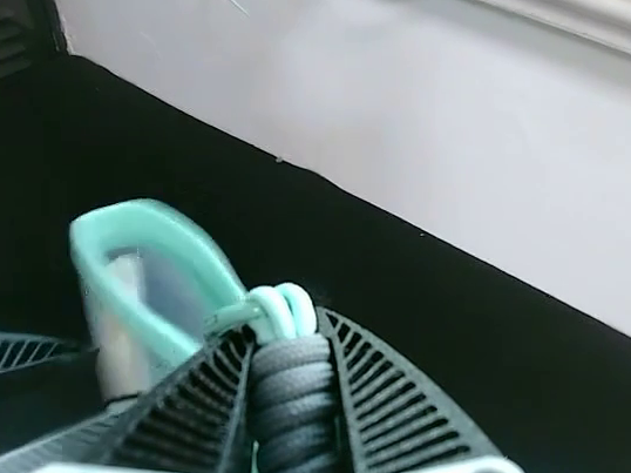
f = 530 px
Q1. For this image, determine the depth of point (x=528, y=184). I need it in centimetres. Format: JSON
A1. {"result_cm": 50.0}

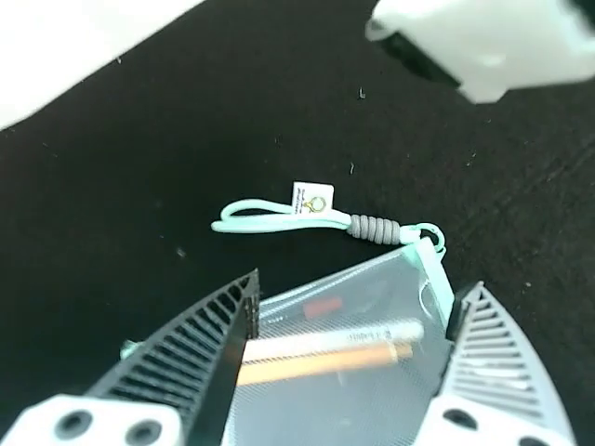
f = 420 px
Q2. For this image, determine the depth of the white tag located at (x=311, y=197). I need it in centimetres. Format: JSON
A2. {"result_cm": 31.4}

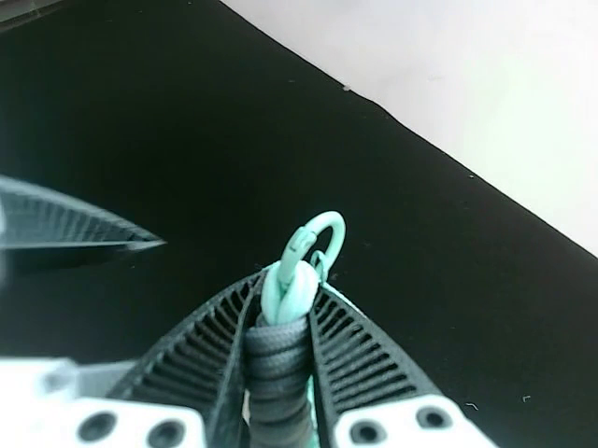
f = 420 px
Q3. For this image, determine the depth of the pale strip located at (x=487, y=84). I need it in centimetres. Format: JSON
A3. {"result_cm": 43.9}

